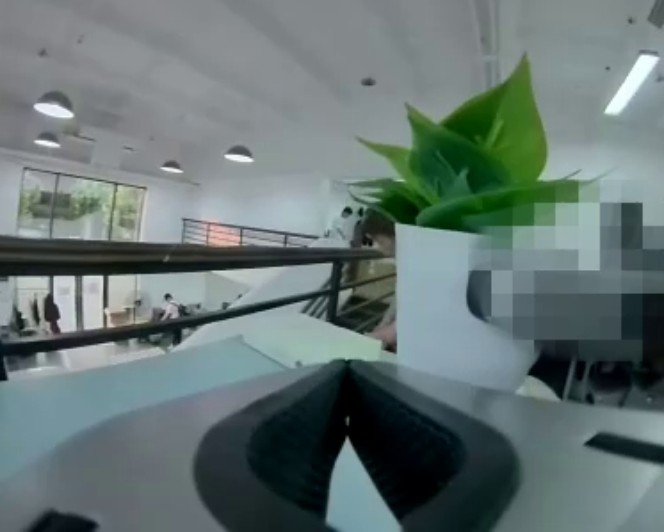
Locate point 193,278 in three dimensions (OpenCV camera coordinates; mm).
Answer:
(-4014, 432, 7387)

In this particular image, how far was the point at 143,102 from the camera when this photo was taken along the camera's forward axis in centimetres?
450.7

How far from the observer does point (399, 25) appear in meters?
2.43

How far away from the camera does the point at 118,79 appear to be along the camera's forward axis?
3556mm

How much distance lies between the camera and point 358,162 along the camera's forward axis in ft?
15.43

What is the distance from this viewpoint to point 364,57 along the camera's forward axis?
318.9 cm

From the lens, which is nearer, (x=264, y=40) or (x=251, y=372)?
(x=251, y=372)

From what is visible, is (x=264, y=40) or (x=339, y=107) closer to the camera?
(x=264, y=40)

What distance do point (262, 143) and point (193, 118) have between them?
1813mm

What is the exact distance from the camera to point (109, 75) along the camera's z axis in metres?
3.41

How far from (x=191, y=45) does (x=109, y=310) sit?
7.55 meters

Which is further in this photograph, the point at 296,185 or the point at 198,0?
the point at 296,185

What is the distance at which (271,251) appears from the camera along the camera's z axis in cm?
101.0

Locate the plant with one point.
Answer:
[454,278]

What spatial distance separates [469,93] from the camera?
11.587 feet

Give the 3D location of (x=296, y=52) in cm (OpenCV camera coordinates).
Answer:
(-55.9, -313.0, 320.6)

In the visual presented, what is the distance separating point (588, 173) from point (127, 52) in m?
7.29

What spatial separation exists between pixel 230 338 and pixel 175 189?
25.803 ft
